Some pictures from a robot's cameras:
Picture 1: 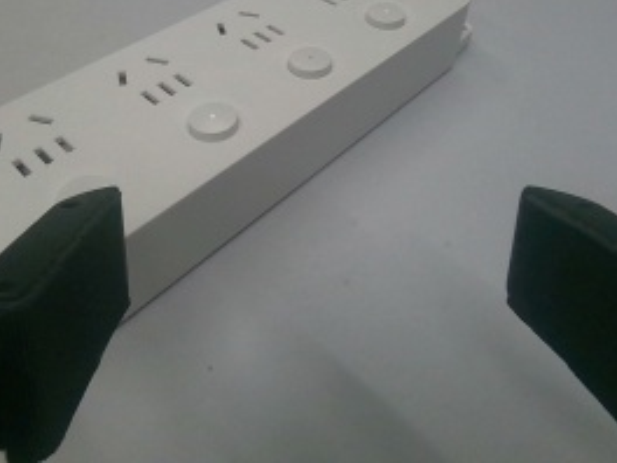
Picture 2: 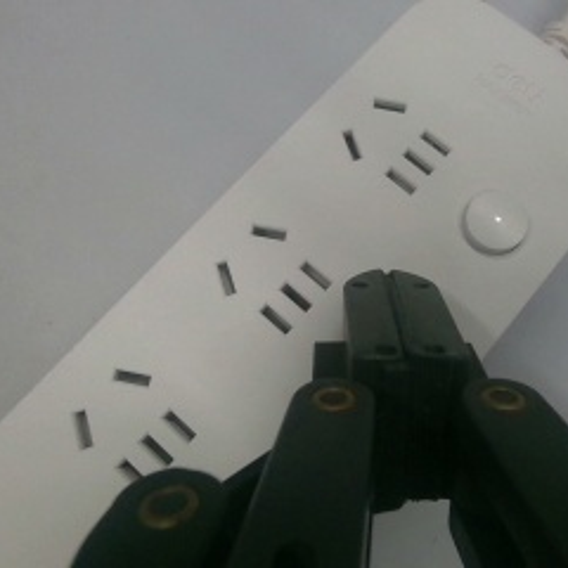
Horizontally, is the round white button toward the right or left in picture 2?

Right.

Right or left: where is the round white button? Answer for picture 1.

Left.

